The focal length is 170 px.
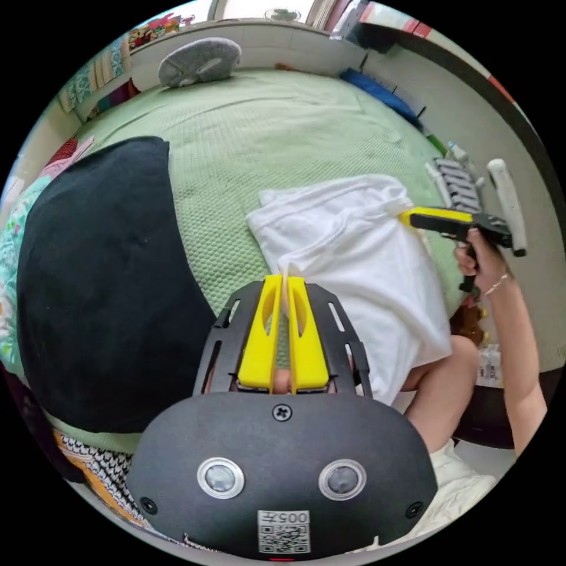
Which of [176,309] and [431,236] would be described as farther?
[431,236]

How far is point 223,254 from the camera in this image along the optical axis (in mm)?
194

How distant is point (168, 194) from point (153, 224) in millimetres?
49

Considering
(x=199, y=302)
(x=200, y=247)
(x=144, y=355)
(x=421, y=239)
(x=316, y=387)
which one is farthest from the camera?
(x=421, y=239)

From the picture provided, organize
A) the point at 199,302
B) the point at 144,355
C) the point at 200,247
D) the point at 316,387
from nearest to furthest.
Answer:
the point at 316,387
the point at 144,355
the point at 199,302
the point at 200,247

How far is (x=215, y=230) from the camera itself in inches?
7.69

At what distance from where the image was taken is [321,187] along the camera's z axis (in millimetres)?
226

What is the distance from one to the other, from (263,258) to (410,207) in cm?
26.2

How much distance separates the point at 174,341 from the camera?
115mm

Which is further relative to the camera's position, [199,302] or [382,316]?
[382,316]

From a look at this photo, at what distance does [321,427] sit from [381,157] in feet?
1.626

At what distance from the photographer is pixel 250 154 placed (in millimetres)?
224

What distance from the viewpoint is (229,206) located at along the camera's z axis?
205 mm

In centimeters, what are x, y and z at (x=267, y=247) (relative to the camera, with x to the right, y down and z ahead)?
(-2.4, -4.9, 20.6)

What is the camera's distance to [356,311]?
201 mm

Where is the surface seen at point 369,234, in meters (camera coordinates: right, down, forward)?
(0.120, -0.075, 0.213)

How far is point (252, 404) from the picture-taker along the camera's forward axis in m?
0.048

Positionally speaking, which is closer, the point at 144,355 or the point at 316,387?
the point at 316,387

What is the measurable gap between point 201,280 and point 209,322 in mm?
67

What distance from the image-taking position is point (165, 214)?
0.455 feet

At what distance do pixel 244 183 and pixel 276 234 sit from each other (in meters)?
0.100

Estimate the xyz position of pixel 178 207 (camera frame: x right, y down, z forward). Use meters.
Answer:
(-0.152, -0.113, 0.189)

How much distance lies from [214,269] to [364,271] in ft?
0.625
